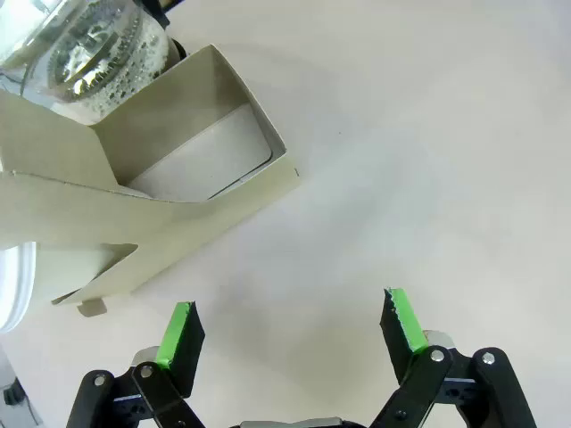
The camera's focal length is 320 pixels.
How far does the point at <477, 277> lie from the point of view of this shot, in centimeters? 21.9 cm
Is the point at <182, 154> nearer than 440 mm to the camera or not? yes
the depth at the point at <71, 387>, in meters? 0.257 m
